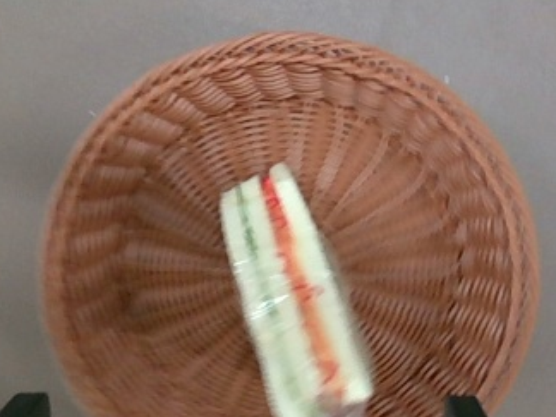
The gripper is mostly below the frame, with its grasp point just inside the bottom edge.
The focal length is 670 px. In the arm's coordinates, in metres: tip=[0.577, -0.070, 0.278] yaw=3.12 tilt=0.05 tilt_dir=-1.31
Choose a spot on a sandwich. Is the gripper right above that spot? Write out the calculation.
Sandwich: pixel (294, 308)
Spot straight below the gripper: (282, 241)
Error right in the picture ≈ 0.007 m
Error up in the picture ≈ -0.030 m
Picture right, in the arm's axes = (cos(yaw), sin(yaw)) = (cos(3.12), sin(3.12)) = (-1.000, 0.022)
Picture up, in the arm's axes = (-sin(yaw), cos(yaw)) = (-0.022, -1.000)
Move = error right · picture right + error up · picture up = 0.007 · (-1.000, 0.022) + (-0.030) · (-0.022, -1.000) = (-0.006, 0.030) m
New position = tip + move = (0.577, -0.070) + (-0.006, 0.030) = (0.571, -0.040) m
Length of the move = √((-0.006)² + 0.030²) = 0.031 m
Lined up (within 0.02 m)? 0.031 ≥ 0.02, so no
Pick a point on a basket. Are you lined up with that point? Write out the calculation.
Basket: pixel (134, 287)
Spot straight below the gripper: (282, 241)
Error right in the picture ≈ -0.099 m
Error up in the picture ≈ -0.040 m
Picture right, in the arm's axes = (cos(yaw), sin(yaw)) = (cos(3.12), sin(3.12)) = (-1.000, 0.022)
Picture up, in the arm's axes = (-sin(yaw), cos(yaw)) = (-0.022, -1.000)
Move = error right · picture right + error up · picture up = -0.099 · (-1.000, 0.022) + (-0.040) · (-0.022, -1.000) = (0.100, 0.038) m
New position = tip + move = (0.577, -0.070) + (0.100, 0.038) = (0.677, -0.032) m
Length of the move = √(0.100² + 0.038²) = 0.107 m
Lined up (within 0.02 m)? 0.107 ≥ 0.02, so no
